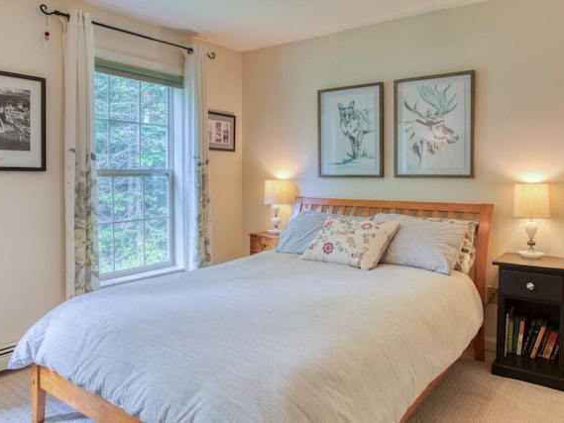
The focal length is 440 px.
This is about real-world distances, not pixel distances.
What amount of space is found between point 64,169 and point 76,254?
1.93 ft

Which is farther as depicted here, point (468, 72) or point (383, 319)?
point (468, 72)

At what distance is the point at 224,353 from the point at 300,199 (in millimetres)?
2619

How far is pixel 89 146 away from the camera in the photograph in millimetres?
3155

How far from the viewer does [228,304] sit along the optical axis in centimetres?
205

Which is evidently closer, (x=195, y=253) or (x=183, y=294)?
(x=183, y=294)

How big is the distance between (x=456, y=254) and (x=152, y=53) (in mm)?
2849

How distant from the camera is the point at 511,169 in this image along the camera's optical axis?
3.06 meters

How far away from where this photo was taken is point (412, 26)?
3.42 metres

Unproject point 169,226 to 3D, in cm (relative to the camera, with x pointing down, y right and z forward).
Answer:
(13, -102, 400)

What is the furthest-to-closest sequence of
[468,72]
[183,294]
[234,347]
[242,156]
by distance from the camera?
[242,156]
[468,72]
[183,294]
[234,347]

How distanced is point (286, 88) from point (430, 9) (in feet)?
4.79

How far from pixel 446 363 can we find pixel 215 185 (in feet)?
9.15

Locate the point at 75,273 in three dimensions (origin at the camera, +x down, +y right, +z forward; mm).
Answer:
(435, -1434, 3099)

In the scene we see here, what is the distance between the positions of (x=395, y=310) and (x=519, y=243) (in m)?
1.56

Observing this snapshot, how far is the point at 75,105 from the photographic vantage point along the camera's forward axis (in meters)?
3.09

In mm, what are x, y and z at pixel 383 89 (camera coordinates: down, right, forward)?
(-997, 828, 3600)

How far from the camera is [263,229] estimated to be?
176 inches

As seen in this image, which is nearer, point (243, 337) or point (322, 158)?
point (243, 337)

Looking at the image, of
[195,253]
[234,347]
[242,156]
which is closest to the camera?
[234,347]

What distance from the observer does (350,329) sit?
1.75m

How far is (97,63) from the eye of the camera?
10.9ft

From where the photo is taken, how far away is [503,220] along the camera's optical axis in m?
3.10
